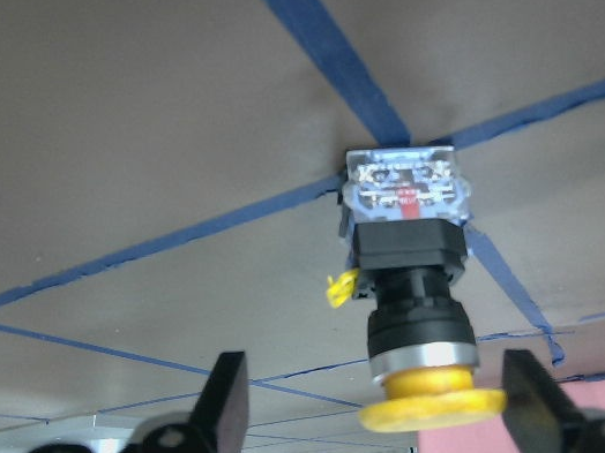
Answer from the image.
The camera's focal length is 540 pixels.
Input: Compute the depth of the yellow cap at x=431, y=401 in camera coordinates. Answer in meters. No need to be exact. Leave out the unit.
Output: 0.12
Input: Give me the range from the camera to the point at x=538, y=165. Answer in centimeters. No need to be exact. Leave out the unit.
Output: 17
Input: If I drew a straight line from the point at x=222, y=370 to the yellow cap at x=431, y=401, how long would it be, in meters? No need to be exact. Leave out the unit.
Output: 0.05
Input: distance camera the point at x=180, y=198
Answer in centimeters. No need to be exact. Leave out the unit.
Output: 18
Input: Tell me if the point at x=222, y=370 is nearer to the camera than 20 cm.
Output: yes
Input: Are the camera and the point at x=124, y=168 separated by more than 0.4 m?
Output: no
